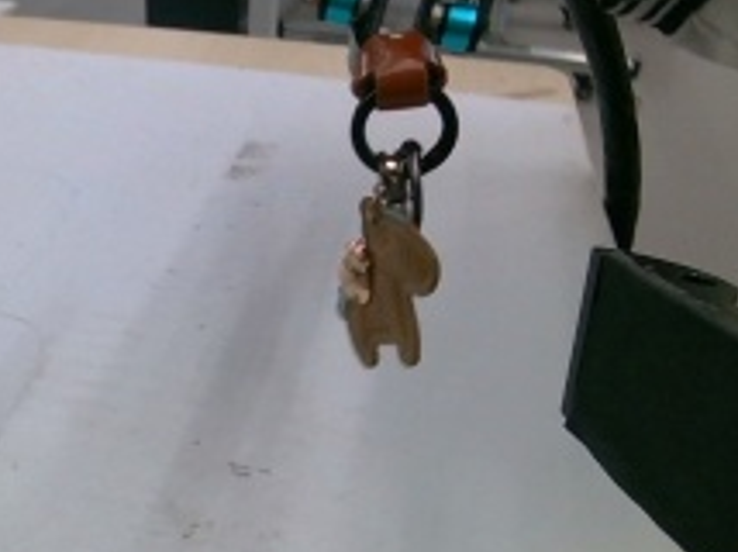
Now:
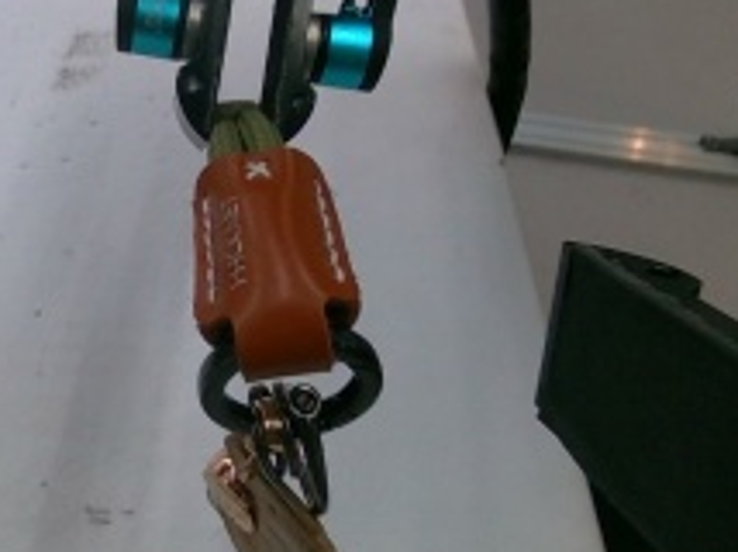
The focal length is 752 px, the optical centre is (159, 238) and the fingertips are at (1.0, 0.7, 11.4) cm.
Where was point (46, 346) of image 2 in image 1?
[206, 349]
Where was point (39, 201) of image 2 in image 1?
[207, 252]
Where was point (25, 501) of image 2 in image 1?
[181, 451]
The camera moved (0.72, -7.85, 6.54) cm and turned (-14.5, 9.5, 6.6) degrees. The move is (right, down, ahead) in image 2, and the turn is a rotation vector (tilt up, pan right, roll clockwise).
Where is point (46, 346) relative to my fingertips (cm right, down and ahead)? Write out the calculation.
Same point in image 1: (206, 349)
Lens distortion: small
Without the rotation = (206, 349) rotated by (14.5, -9.5, -6.6) degrees = (82, 159)
Shift in y = 159 − 346 = -187 px
Pixels from centre = 159 − 238 = -79 px
Depth = (focal length × move down − pixels from centre × move ahead) ÷ shift = (752 × (-7.85) − (-79) × 6.54) ÷ (-187) = (-5903.2 − (-516.66)) ÷ (-187) = -5386.54 ÷ (-187) = 28.8 cm
Right of the camera = (x − centre x) × depth ÷ focal length = (46 − 159) × 28.8 ÷ 752 = -4.3 cm
Down from the camera = (y − centre y) × depth ÷ focal length = (346 − 238) × 28.8 ÷ 752 = 4.1 cm
Offset = (right, down, depth) − fingertips = (-4.3, 4.1, 28.8) − (1.0, 0.7, 11.4) = (-5.3, 3.4, 17.4) cm
Would closing now pinch that exact spot? no
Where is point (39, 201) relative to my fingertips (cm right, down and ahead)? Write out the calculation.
Same point in image 1: (207, 252)
Lens distortion: small
Without the rotation = (207, 252) rotated by (14.5, -9.5, -6.6) degrees = (71, 60)
Shift in y = 60 − 201 = -141 px
Pixels from centre = 60 − 238 = -178 px
Depth = (focal length × move down − pixels from centre × move ahead) ÷ shift = (752 × (-7.85) − (-178) × 6.54) ÷ (-141) = (-5903.2 − (-1164.12)) ÷ (-141) = -4739.08 ÷ (-141) = 33.6 cm
Right of the camera = (x − centre x) × depth ÷ focal length = (39 − 159) × 33.6 ÷ 752 = -5.4 cm
Down from the camera = (y − centre y) × depth ÷ focal length = (201 − 238) × 33.6 ÷ 752 = -1.7 cm
Offset = (right, down, depth) − fingertips = (-5.4, -1.7, 33.6) − (1.0, 0.7, 11.4) = (-6.4, -2.4, 22.2) cm
Would closing now pinch that exact spot? no
